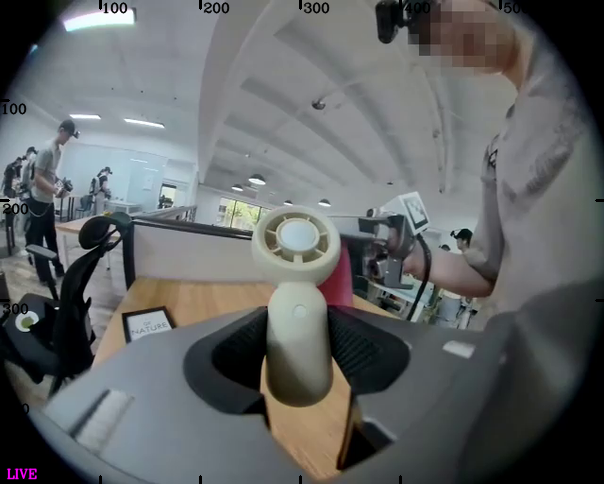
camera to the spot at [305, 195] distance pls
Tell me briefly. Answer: Around 21.7 ft.
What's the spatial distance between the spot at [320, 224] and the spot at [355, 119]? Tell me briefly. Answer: 12.5 ft
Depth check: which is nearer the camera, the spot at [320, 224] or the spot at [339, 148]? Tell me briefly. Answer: The spot at [320, 224] is closest.
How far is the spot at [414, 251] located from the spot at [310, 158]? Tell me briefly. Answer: Estimated: 17.4 ft.
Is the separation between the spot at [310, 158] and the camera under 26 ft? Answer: yes
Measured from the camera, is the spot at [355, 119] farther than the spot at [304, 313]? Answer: yes
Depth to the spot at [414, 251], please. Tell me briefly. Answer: It's about 0.7 ft away.
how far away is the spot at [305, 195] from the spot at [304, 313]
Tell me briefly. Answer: Somewhere around 22.6 ft.
